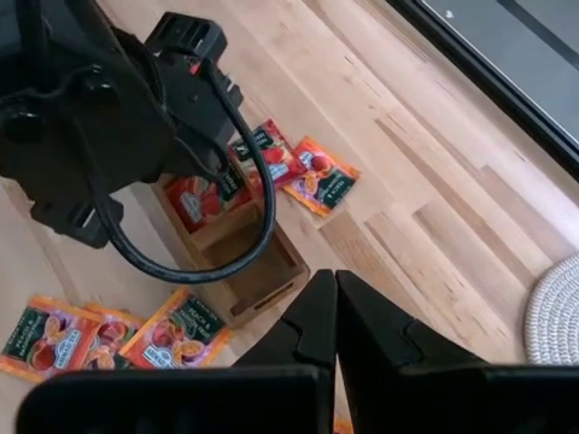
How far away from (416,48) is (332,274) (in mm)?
476

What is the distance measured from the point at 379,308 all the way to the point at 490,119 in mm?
453

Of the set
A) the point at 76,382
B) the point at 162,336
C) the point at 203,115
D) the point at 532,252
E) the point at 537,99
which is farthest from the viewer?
the point at 537,99

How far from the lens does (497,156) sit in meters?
0.43

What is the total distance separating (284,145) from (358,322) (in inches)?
14.28

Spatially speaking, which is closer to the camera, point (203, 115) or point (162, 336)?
point (203, 115)

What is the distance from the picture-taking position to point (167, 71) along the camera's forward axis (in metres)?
0.24

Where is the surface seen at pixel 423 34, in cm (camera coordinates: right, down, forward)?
(17.4, -23.6, 49.8)

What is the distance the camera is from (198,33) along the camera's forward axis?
0.28 metres

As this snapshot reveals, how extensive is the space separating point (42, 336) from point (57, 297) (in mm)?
37

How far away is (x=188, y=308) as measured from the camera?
0.36 m

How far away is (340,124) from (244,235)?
0.17 metres

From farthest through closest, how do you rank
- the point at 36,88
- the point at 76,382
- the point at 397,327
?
the point at 36,88
the point at 397,327
the point at 76,382

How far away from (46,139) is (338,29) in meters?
0.44

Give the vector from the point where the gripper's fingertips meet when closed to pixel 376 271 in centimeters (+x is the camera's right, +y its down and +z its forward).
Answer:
(7.2, 3.5, 27.5)

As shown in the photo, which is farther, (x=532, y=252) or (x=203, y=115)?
(x=532, y=252)

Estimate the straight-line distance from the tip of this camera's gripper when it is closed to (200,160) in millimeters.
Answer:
149

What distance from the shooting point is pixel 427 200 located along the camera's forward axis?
0.41 meters

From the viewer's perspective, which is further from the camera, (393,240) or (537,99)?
(537,99)

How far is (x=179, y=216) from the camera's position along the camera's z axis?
37.3 centimetres

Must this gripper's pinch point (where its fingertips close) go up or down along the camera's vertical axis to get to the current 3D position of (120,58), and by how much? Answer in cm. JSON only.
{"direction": "up", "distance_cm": 7.9}

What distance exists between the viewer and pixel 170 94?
0.23m

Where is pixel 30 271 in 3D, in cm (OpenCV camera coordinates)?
(-24.5, 5.2, 37.7)

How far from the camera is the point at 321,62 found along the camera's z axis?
47.9 cm

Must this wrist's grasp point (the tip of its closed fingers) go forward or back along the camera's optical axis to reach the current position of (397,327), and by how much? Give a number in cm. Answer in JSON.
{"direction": "back", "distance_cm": 3.9}

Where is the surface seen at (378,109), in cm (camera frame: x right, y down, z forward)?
(10.4, -12.6, 45.5)

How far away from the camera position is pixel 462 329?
364 mm
